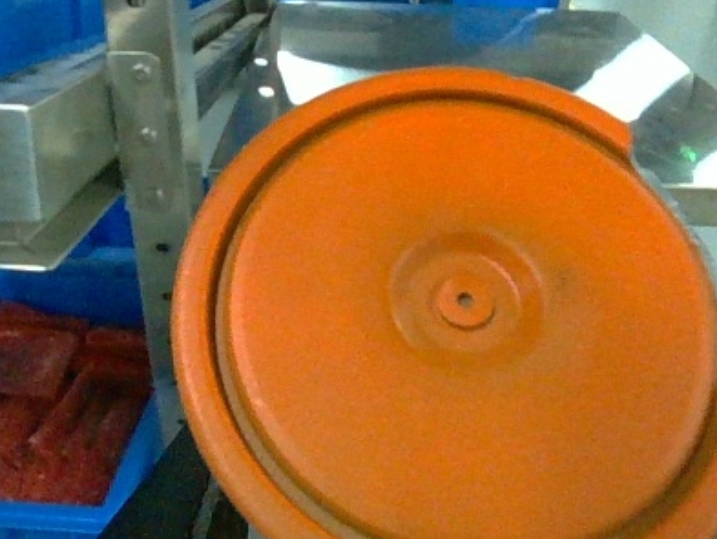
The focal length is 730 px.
* **camera-to-point (347, 13) distance:** 109.7 centimetres
* **depth at point (159, 178):** 54.7 centimetres
* **Distance (point (159, 178), point (347, 13)):** 65.0 centimetres
* **point (661, 285) → point (274, 327) length:** 3.5 centimetres
* **camera-to-point (491, 108) distance:** 6.6 centimetres
* **closest to lens, point (234, 220) or point (59, 315):** Point (234, 220)
* **viewer distance to point (274, 327):** 6.5 centimetres
